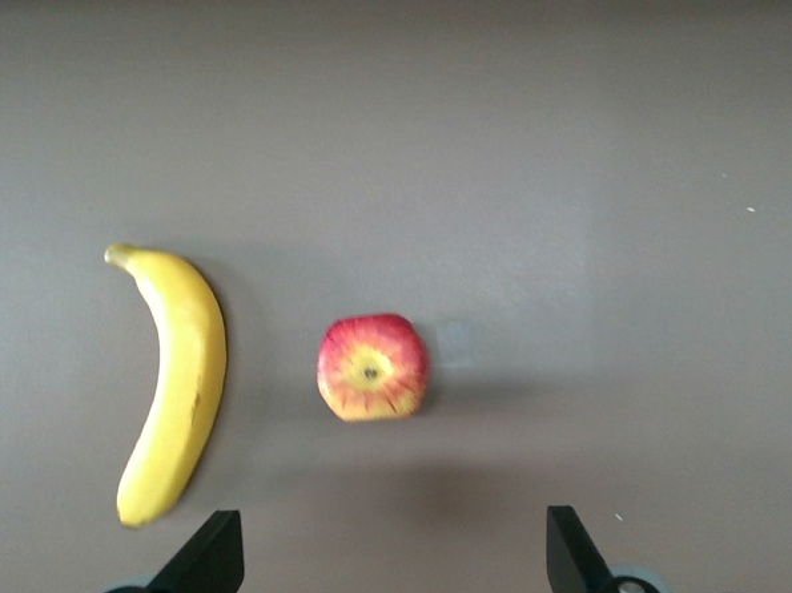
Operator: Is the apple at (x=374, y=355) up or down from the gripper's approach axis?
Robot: up
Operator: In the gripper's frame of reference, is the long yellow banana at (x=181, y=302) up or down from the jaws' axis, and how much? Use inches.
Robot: up 2.4in
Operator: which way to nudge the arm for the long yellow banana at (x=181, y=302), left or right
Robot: left
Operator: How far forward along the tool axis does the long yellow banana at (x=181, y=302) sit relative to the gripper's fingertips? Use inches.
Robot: roughly 6.9in
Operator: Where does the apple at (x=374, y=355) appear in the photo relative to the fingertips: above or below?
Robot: above
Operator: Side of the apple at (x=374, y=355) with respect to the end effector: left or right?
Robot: left
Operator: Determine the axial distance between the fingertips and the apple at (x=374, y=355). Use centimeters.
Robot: roughly 14.6cm
